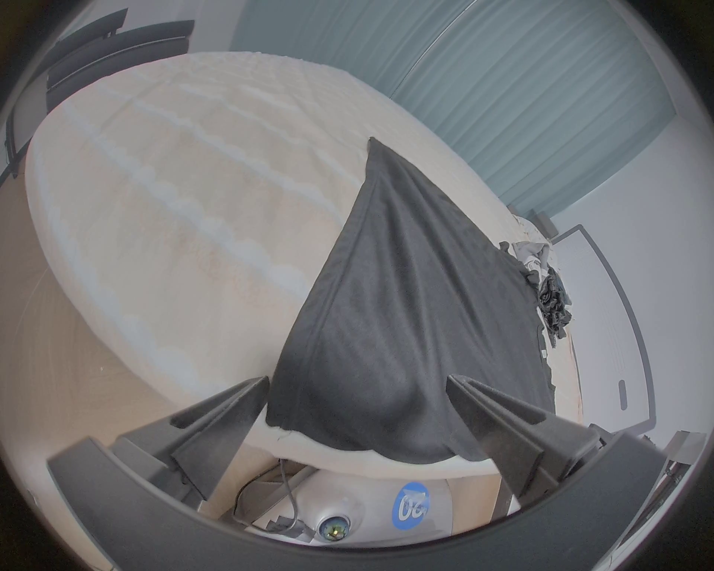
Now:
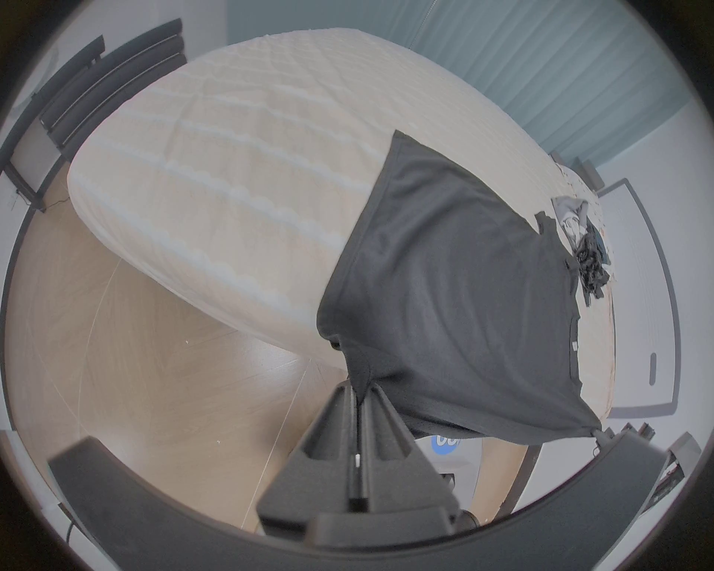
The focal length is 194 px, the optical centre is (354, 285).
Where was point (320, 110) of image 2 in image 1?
[281, 114]
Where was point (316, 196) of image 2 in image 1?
[239, 192]
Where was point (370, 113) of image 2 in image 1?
[336, 130]
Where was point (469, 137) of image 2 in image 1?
[436, 176]
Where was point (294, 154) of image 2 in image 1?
[231, 145]
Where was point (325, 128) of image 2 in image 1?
[280, 129]
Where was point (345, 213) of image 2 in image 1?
[274, 220]
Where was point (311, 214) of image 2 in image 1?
[224, 213]
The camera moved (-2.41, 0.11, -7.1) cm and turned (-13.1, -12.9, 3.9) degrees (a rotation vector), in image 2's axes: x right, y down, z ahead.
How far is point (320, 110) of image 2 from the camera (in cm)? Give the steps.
In image 1: (281, 114)
Lens distortion: too large to triangulate
Depth ≈ 23.7 cm
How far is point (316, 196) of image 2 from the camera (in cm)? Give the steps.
In image 1: (239, 192)
Lens distortion: too large to triangulate
Depth ≈ 19.6 cm
